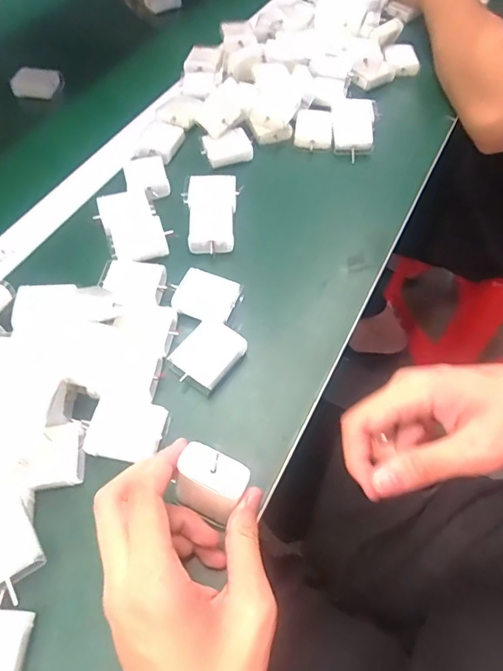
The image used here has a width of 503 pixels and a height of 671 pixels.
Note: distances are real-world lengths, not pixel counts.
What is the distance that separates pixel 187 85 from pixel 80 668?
1.922ft

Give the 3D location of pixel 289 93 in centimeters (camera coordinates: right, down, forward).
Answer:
(4.4, -27.8, 52.7)

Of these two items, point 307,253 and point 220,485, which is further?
point 307,253

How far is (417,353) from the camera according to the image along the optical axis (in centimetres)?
113.1

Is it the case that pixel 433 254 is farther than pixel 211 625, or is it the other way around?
pixel 433 254

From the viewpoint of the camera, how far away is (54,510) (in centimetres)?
30.7

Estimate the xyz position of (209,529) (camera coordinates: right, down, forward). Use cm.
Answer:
(-2.6, 11.9, 27.8)

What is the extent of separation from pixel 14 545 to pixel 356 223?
39.3 centimetres

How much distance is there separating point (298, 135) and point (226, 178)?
11.5cm

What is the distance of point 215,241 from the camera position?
0.42 metres

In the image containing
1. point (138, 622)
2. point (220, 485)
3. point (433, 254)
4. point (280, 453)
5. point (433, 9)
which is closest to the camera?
point (138, 622)

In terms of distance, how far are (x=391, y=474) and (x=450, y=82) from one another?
528 millimetres

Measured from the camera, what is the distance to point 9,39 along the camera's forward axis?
1748 mm

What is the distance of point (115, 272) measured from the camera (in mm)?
397

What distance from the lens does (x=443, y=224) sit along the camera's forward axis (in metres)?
0.75

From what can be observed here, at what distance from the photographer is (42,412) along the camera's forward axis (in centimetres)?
32.0

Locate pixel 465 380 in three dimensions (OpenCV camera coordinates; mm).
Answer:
(129, 27, 277)

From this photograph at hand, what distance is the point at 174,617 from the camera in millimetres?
208

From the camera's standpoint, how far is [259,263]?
0.42 metres

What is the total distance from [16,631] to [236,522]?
0.449 ft

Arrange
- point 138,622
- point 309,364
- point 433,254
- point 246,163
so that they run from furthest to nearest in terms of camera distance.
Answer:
point 433,254 > point 246,163 > point 309,364 > point 138,622

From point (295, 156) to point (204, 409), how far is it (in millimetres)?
319

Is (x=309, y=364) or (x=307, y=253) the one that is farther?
(x=307, y=253)
